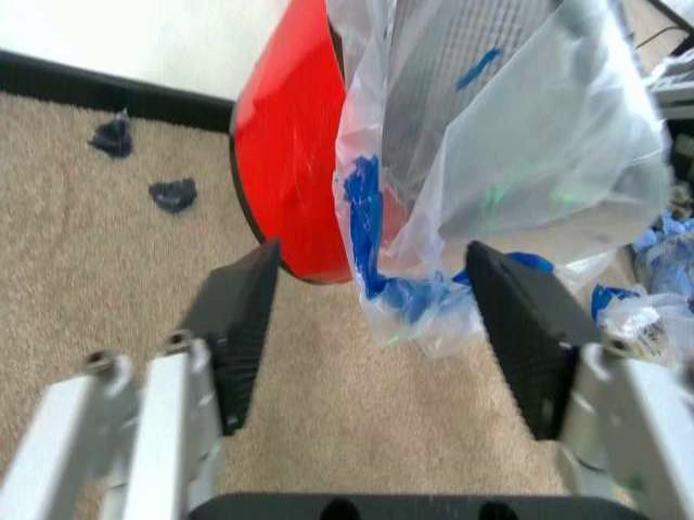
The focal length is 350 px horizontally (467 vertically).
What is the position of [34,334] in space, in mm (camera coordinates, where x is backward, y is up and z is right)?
(-373, -56, -334)

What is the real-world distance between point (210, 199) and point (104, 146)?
0.150m

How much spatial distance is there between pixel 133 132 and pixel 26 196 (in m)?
0.145

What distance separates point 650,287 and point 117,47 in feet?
4.243

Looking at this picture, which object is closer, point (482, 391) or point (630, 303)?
point (482, 391)

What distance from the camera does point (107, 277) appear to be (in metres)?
0.427

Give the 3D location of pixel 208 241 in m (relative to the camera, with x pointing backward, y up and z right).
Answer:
(-0.502, 0.025, -0.195)

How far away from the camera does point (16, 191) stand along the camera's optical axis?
0.420m

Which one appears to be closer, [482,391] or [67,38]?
[67,38]

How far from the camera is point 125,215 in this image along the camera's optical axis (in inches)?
18.30

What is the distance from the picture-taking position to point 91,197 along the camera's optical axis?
45.5cm

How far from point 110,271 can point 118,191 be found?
9.4cm

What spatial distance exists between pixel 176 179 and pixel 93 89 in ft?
0.445

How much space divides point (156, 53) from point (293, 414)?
1.340 ft

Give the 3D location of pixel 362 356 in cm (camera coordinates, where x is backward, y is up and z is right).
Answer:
(-54.4, -10.8, 2.9)

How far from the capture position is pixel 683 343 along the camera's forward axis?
77.7cm

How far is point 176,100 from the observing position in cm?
52.1

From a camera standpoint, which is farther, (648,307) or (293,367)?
(648,307)

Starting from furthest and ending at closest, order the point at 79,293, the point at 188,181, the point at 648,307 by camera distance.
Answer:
the point at 648,307 > the point at 188,181 > the point at 79,293

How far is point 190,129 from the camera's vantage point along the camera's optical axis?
558mm

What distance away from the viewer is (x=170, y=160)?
0.524 metres

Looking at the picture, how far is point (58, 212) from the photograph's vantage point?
16.95 inches

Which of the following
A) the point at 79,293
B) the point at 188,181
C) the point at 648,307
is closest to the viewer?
the point at 79,293
